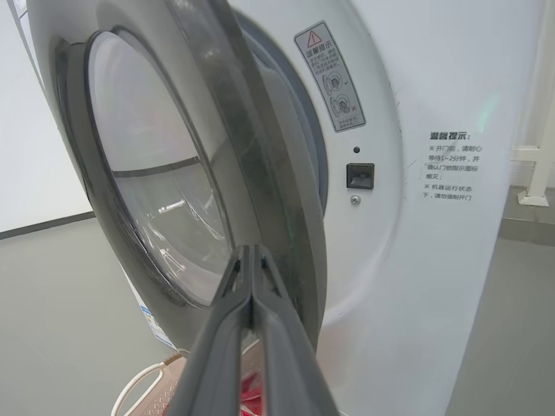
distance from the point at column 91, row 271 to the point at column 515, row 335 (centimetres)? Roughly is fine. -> About 128 centimeters.
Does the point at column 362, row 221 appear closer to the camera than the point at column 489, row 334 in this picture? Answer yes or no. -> yes
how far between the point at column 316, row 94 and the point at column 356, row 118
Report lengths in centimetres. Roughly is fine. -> 4 centimeters or so.
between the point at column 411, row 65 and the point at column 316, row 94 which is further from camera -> Looks like the point at column 316, row 94.
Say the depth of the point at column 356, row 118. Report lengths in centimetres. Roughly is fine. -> Its depth is about 24 centimeters.
